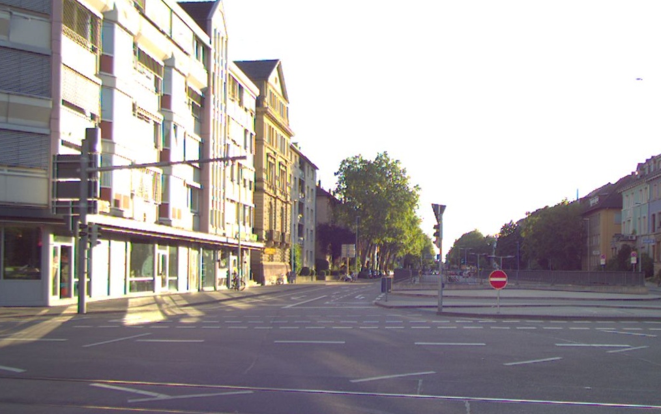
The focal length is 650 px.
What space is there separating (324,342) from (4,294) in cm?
1822

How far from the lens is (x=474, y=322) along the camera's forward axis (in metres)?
17.4

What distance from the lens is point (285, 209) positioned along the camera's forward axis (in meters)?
69.7

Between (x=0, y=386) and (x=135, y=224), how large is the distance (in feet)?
81.3

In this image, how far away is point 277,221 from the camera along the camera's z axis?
65.6m

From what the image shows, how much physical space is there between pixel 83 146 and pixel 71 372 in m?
16.8

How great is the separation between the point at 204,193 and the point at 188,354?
33634 mm

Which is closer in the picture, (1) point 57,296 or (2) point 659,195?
(1) point 57,296

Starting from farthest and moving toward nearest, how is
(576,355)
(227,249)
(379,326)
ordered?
(227,249)
(379,326)
(576,355)

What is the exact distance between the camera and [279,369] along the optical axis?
30.3 feet

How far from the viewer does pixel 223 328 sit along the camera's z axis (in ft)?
52.8

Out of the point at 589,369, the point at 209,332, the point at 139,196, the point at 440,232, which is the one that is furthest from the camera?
the point at 139,196

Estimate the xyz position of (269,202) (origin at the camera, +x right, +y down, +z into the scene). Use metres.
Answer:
(-5.86, -0.31, 63.81)

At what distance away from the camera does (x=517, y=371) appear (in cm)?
913

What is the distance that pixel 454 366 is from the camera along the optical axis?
378 inches

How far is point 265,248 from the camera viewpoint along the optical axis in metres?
59.8

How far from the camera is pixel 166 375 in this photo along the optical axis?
8.94m

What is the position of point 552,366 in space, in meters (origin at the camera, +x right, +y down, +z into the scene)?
(3.48, 2.38, 9.78)

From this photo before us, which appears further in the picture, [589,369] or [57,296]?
[57,296]

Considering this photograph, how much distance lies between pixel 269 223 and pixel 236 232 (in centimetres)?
1659

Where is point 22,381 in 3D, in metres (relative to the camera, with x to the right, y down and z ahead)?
(-3.95, 2.16, 8.41)

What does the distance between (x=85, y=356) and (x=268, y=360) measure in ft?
9.96

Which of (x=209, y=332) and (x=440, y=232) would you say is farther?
(x=440, y=232)
